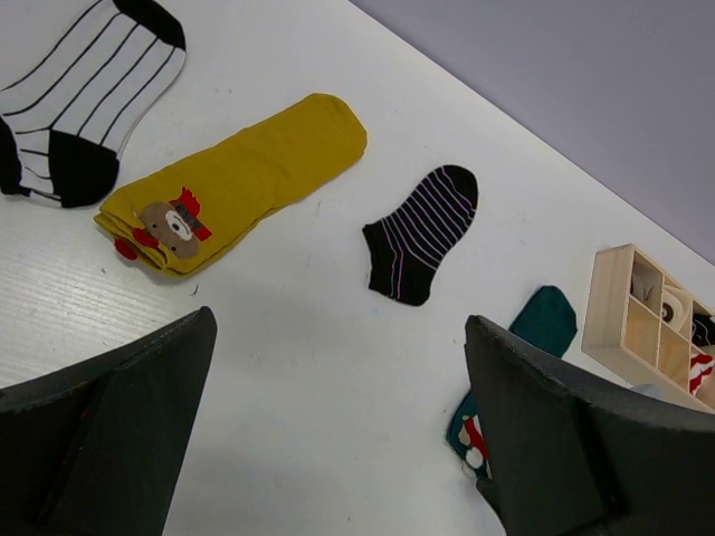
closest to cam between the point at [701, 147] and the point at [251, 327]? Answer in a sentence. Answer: The point at [701, 147] and the point at [251, 327] differ in depth, and the closer of them is the point at [251, 327].
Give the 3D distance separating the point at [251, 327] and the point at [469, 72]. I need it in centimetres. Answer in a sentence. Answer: The direct distance between the point at [251, 327] and the point at [469, 72] works out to 43.4 centimeters.
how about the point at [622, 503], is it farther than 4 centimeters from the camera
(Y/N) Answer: Y
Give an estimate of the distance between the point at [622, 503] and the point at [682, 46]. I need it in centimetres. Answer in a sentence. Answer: A string stretched from the point at [622, 503] to the point at [682, 46] would measure 57.6 centimeters.
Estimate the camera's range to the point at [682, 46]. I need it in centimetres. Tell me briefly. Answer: The point at [682, 46] sits 46.4 centimeters from the camera.
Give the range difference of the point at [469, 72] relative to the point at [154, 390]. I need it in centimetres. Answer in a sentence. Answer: Along the optical axis, the point at [469, 72] is offset behind the point at [154, 390] by 46.2 centimeters.
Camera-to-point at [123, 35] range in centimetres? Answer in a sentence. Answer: The picture puts the point at [123, 35] at a depth of 37.0 centimeters.
